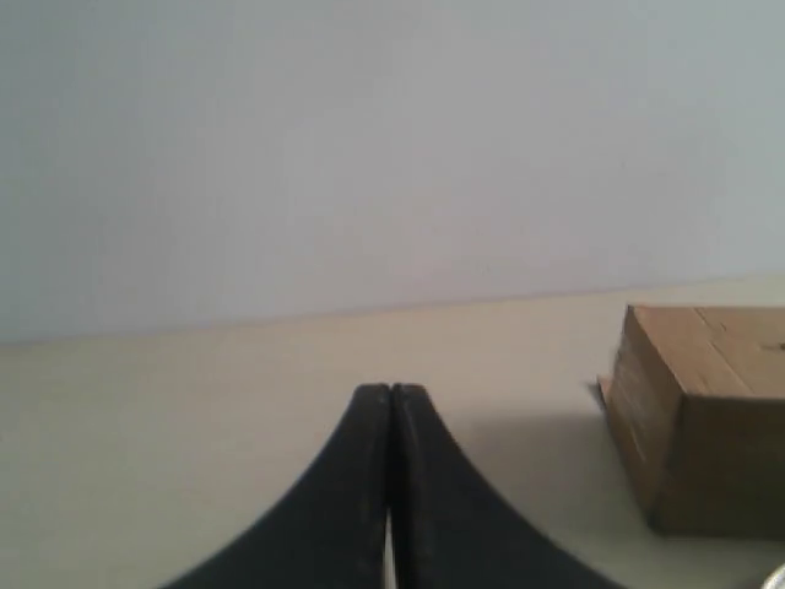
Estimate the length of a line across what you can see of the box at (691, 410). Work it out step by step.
Physical size ≈ 16.2 cm
Edges: (691, 307), (691, 535)
Size in the image = 535 - 307 = 228 px
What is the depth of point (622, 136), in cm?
68.9
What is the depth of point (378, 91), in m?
0.635
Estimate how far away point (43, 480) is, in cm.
46.5
